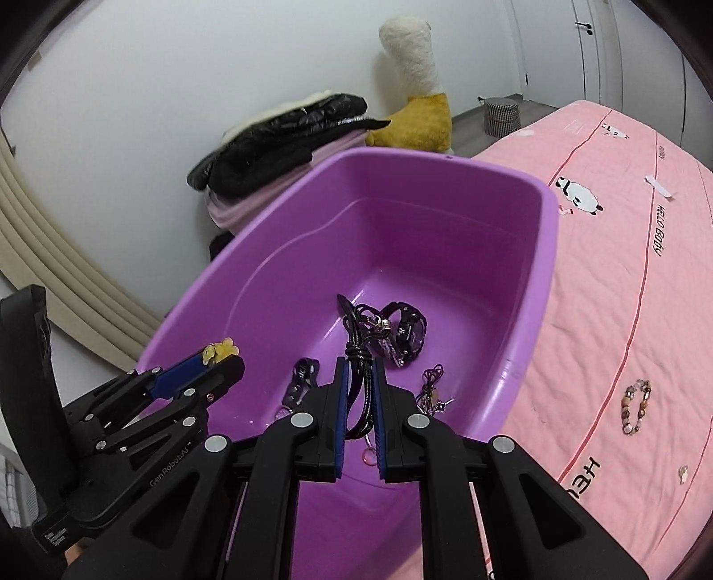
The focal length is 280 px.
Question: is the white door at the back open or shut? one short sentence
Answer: The door is shut.

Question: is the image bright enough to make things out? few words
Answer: Yes, evenly lit

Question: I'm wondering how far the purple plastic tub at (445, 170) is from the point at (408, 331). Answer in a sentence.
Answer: Going straight from the point at (408, 331) to the purple plastic tub at (445, 170) covers 17.4 centimeters.

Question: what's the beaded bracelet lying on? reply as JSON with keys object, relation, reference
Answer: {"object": "beaded bracelet", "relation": "on", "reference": "pink bedspread"}

